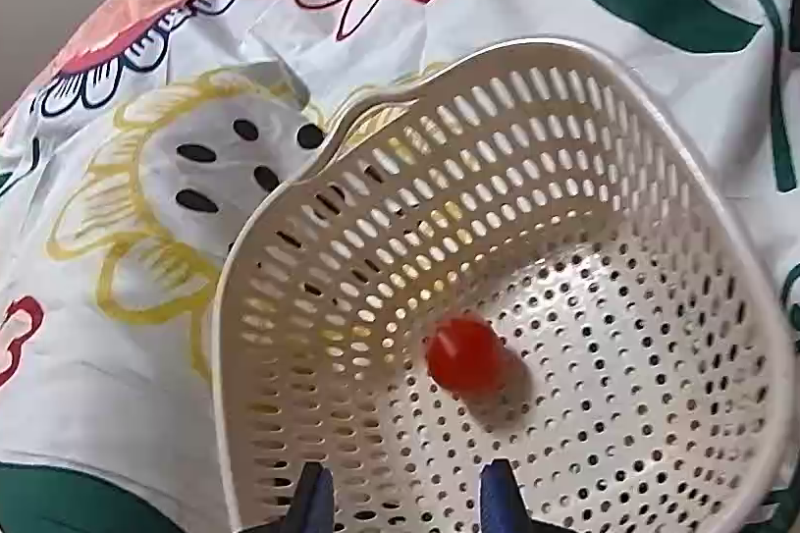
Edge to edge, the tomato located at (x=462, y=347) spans 1in.
